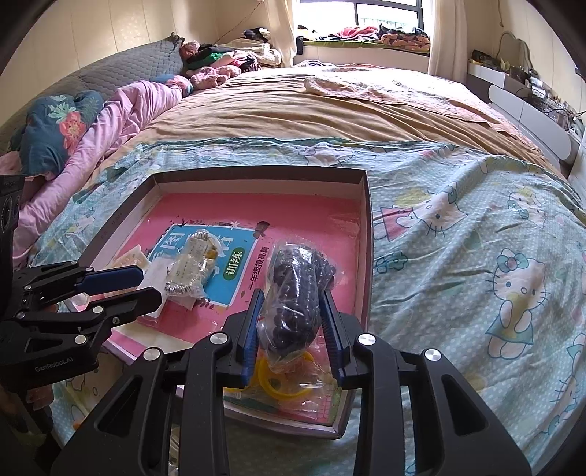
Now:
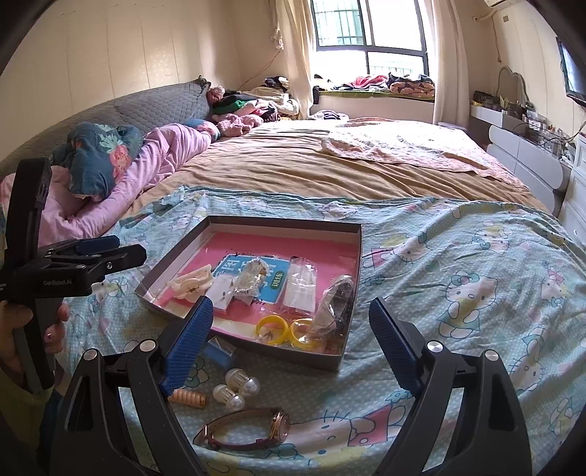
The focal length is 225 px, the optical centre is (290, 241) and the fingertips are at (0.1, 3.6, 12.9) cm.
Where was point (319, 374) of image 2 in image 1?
[300, 439]
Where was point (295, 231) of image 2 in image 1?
[265, 183]
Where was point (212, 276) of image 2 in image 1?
[147, 260]
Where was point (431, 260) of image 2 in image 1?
[471, 230]
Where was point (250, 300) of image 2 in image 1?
[191, 302]
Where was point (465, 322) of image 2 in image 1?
[517, 331]
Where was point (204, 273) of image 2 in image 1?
[132, 258]
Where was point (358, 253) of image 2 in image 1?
[361, 214]
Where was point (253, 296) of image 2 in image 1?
[195, 297]
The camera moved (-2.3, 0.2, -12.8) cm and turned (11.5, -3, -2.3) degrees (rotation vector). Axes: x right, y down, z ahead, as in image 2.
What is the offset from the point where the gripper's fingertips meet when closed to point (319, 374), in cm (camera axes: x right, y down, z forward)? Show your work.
In image 1: (300, 439)
Lens distortion: too large to triangulate
Depth ≈ 20.1 cm
Right of the camera ≈ 3.0 cm
Down from the camera ≈ 13.8 cm
From the fingertips = (right, down, depth) - fingertips = (3.0, 13.8, 20.1) - (0.1, 3.6, 12.9) = (2.9, 10.2, 7.2) cm
Is that point where the fingertips would close? no
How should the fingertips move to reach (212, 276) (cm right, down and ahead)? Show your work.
In image 1: (147, 260)
Lens distortion: too large to triangulate
Depth ≈ 33.2 cm
Right of the camera ≈ -12.2 cm
Down from the camera ≈ 5.5 cm
From the fingertips = (right, down, depth) - fingertips = (-12.2, 5.5, 33.2) - (0.1, 3.6, 12.9) = (-12.3, 1.9, 20.3) cm
Is that point where the fingertips would close? no
